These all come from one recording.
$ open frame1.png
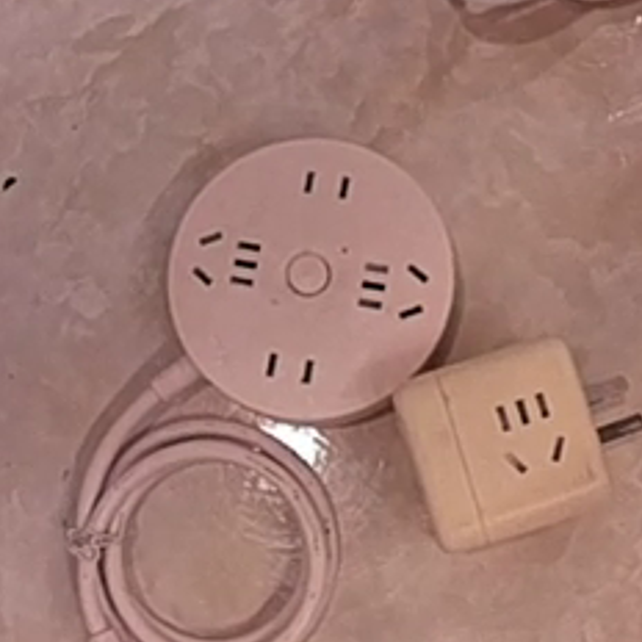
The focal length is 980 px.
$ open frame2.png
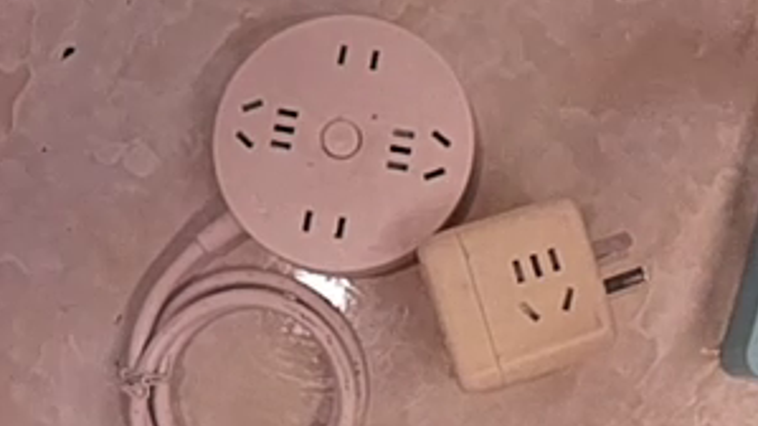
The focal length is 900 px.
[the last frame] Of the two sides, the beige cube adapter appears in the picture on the right.
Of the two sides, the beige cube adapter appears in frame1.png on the right.
